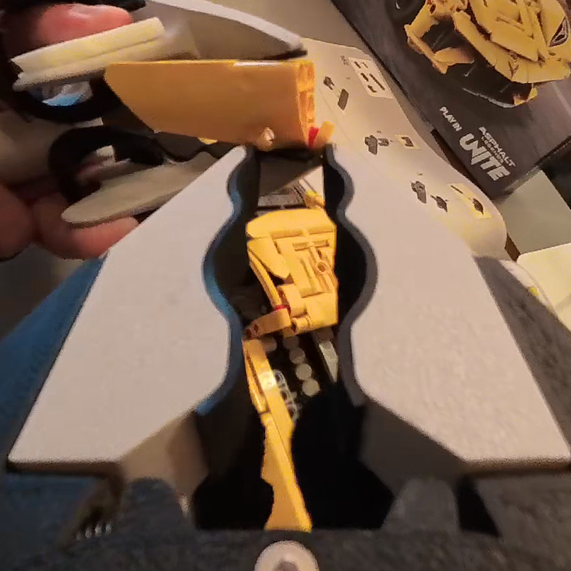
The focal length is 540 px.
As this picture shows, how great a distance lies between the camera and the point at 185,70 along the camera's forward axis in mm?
129

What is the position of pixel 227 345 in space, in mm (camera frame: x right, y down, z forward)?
(-8, 8, 80)

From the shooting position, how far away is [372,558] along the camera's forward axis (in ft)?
0.181

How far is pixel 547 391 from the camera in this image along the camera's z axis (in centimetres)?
7.3

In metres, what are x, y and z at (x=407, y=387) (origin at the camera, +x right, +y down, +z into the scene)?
(0.016, 0.013, 0.074)

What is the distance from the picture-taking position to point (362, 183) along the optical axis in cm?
11.3

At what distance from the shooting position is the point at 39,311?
0.282ft

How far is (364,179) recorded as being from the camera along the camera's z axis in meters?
0.114

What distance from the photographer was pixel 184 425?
7.1cm

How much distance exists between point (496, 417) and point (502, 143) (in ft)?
1.574

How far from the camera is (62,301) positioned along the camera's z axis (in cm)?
8.8

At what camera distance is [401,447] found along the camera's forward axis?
0.071 meters

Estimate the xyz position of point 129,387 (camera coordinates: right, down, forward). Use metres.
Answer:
(-0.021, 0.013, 0.075)
